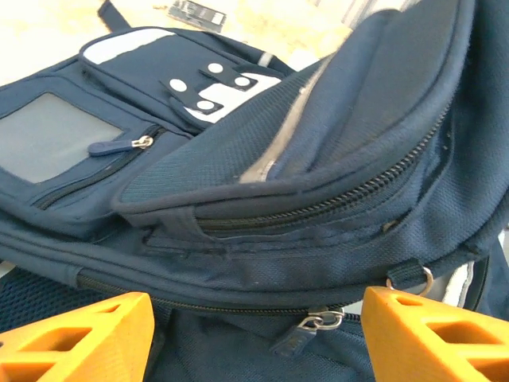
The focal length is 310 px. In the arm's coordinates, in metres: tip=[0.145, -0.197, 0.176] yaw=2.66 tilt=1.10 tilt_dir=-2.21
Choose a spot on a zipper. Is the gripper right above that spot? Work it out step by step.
Zipper: pixel (135, 147)
Going straight down, the gripper lands at: (213, 347)
Offset right in the image ≈ -0.065 m
Offset up in the image ≈ 0.133 m
Image right, in the arm's axes = (cos(yaw), sin(yaw)) = (cos(2.66), sin(2.66)) = (-0.886, 0.463)
Image up, in the arm's axes = (-sin(yaw), cos(yaw)) = (-0.463, -0.886)
Move = offset right × image right + offset up × image up = -0.065 × (-0.886, 0.463) + 0.133 × (-0.463, -0.886) = (-0.004, -0.148) m
New position = tip + move = (0.145, -0.197) + (-0.004, -0.148) = (0.141, -0.345) m
Distance to move = √((-0.004)² + (-0.148)²) = 0.148 m
Lined up (within 0.02 m)? 0.148 ≥ 0.02, so no
